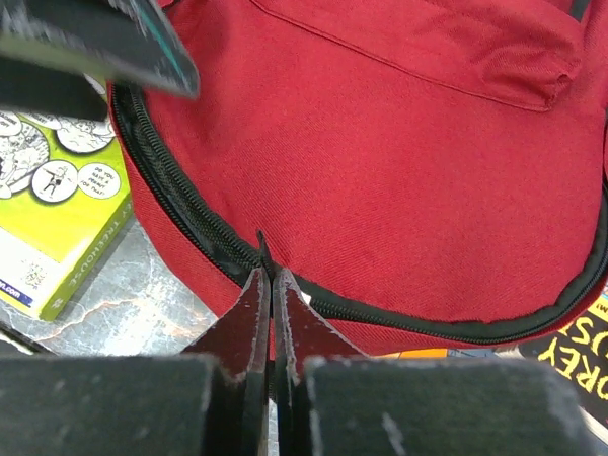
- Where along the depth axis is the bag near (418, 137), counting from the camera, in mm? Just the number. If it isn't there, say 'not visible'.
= 257
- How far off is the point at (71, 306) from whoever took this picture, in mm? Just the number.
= 254
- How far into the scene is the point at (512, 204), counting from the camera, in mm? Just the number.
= 252
